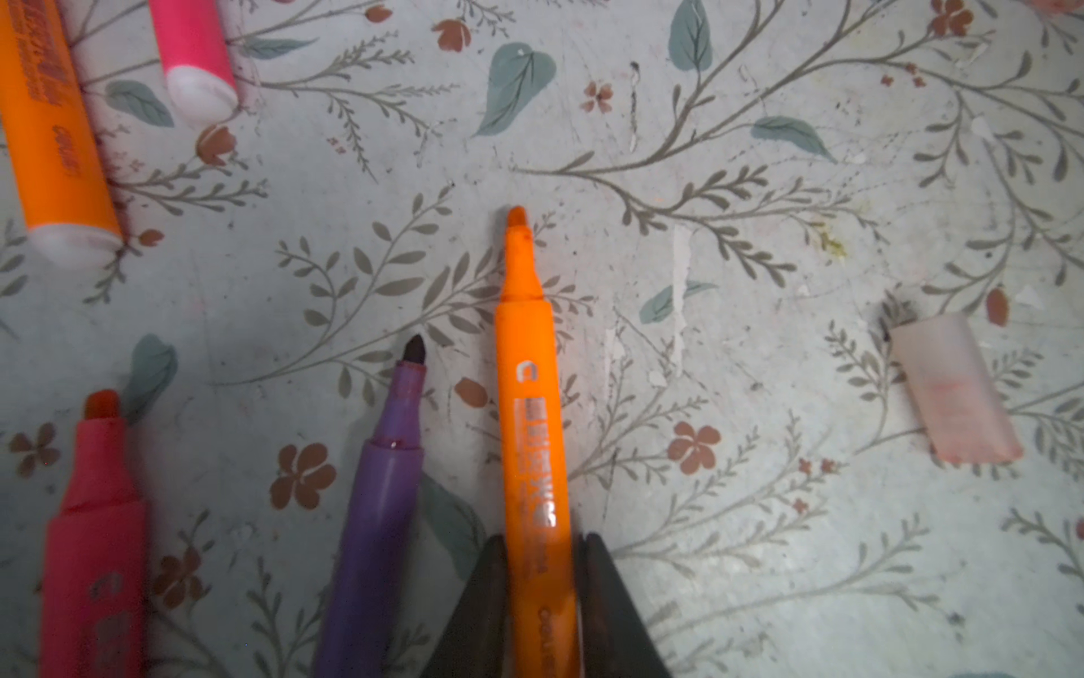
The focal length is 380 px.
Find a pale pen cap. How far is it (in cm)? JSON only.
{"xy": [953, 390], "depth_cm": 9.8}
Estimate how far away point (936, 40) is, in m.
0.127
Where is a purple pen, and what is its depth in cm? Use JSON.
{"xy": [381, 499], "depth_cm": 8.7}
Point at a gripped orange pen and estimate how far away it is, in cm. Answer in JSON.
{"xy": [528, 411], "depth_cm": 8.7}
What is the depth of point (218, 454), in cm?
9.9
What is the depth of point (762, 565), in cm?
10.1
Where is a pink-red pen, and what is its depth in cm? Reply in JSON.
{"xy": [94, 558], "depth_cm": 8.4}
